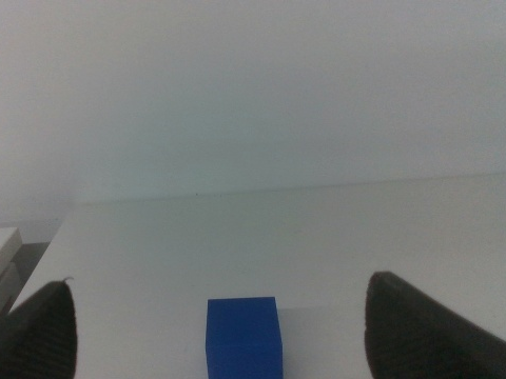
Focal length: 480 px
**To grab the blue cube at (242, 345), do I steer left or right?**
right

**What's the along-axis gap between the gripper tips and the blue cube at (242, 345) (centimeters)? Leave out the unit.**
15

